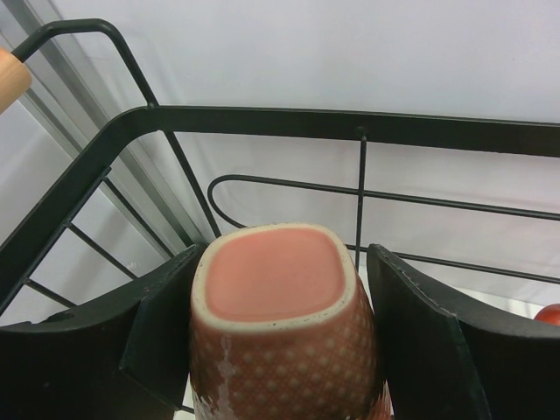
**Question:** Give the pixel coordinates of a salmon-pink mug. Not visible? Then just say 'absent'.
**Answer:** <279, 349>

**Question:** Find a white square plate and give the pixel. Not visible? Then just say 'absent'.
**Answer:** absent

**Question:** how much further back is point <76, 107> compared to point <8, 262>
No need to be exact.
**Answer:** 4 centimetres.

